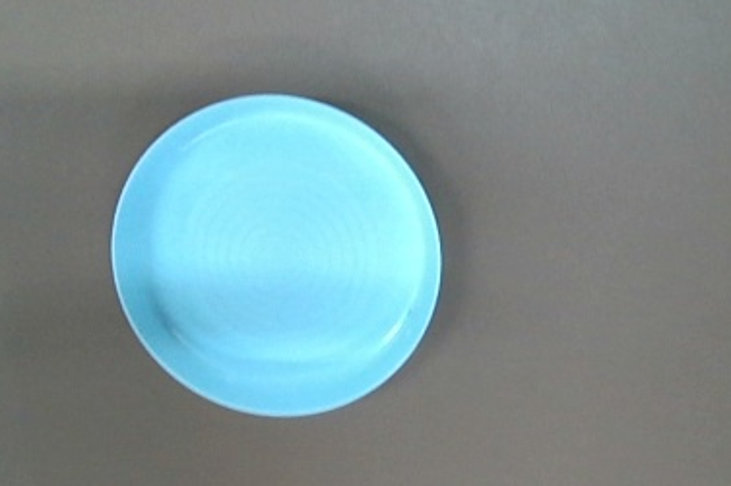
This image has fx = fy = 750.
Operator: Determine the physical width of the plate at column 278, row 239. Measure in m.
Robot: 0.183
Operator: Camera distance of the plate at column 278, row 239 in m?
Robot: 0.428
